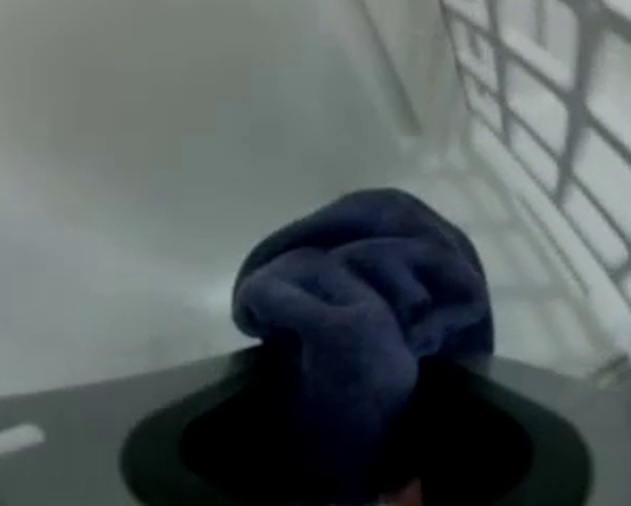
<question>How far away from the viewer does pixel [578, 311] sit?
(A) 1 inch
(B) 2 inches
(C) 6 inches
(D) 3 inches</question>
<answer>(D) 3 inches</answer>
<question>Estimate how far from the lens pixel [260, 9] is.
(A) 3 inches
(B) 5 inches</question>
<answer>(A) 3 inches</answer>
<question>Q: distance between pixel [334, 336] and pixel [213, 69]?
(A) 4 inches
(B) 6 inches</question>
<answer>(A) 4 inches</answer>
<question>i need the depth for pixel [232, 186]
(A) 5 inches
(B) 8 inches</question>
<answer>(A) 5 inches</answer>
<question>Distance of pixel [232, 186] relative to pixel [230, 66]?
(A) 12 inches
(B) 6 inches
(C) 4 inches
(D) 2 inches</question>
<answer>(D) 2 inches</answer>
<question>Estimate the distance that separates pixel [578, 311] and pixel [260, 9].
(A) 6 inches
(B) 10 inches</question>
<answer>(A) 6 inches</answer>
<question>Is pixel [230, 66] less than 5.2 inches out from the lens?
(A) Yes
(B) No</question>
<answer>(A) Yes</answer>
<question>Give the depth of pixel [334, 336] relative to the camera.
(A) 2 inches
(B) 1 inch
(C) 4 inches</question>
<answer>(C) 4 inches</answer>
